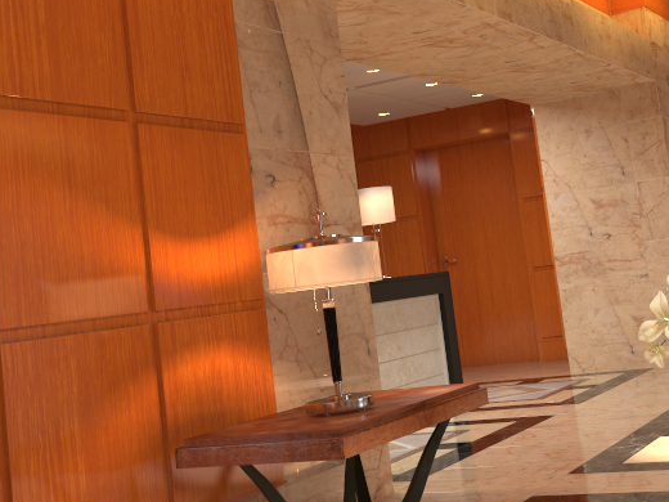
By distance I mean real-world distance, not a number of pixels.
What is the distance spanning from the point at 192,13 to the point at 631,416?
4359 millimetres

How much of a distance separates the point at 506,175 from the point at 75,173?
975cm

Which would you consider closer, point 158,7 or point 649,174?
point 158,7

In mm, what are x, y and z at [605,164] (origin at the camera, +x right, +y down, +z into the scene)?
(2703, -860, 11202)

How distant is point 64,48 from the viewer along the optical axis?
430 centimetres

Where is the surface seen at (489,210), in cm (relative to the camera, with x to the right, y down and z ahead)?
(187, -48, 1365)

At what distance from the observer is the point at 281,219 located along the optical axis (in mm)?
5515

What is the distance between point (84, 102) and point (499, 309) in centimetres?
980

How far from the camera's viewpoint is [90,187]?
4.34 meters

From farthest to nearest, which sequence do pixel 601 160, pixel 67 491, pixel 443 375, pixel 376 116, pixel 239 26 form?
1. pixel 376 116
2. pixel 601 160
3. pixel 443 375
4. pixel 239 26
5. pixel 67 491

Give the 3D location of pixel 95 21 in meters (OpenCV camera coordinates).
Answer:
(-0.93, -0.90, 4.47)

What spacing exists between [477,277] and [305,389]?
333 inches

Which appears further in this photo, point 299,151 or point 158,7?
point 299,151

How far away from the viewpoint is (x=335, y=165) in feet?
19.8

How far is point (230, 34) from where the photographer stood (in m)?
5.25

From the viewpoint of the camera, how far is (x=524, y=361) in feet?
44.3

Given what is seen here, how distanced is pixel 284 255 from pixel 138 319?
2.06 ft

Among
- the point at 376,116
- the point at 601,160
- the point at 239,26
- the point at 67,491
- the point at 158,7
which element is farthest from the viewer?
the point at 376,116

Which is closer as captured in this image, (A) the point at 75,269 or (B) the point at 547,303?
(A) the point at 75,269

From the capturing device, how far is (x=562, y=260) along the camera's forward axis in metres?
11.5

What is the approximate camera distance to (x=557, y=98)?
11279 millimetres

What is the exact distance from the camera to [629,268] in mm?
11117

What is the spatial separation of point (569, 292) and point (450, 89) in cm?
237
